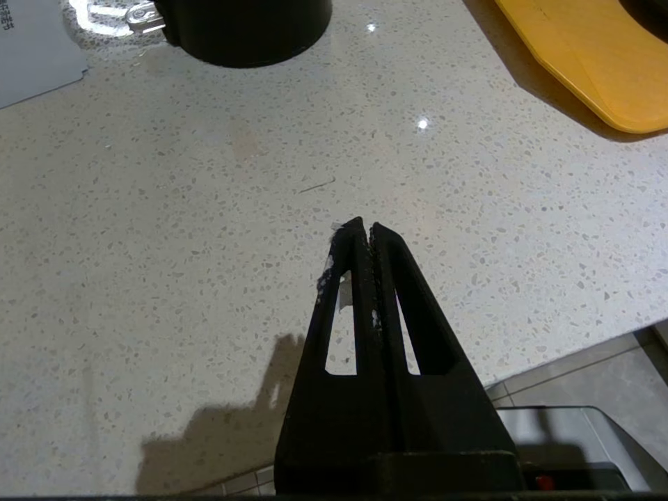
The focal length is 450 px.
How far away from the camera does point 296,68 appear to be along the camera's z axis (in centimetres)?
34.8

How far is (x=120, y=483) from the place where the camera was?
0.729 ft

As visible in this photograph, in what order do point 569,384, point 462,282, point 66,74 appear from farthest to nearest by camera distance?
1. point 569,384
2. point 66,74
3. point 462,282

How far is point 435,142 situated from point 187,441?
243 millimetres

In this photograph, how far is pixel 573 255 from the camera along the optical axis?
0.914ft

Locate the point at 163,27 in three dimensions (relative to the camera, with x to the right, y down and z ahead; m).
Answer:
(-0.139, -0.181, 0.365)

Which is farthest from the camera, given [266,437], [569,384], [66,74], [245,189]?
[569,384]

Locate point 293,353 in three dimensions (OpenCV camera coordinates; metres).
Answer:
(-0.023, 0.057, 0.252)

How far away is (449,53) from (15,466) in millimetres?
388

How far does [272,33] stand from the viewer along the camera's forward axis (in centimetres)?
33.5

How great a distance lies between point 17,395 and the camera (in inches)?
9.46

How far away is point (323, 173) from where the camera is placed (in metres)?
0.305

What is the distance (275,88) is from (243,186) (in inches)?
3.54

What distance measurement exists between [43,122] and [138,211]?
0.373ft

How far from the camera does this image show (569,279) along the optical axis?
272 mm

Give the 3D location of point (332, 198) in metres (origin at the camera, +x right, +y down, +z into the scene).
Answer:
(-0.001, -0.034, 0.296)

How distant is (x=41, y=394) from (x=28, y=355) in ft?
0.081

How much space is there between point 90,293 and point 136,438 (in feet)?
0.299

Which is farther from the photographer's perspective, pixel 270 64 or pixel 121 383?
pixel 270 64

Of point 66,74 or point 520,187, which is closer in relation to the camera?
point 520,187

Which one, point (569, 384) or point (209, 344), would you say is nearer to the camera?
point (209, 344)

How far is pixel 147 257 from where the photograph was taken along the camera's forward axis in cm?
27.8

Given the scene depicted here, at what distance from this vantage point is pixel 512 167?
30.7cm
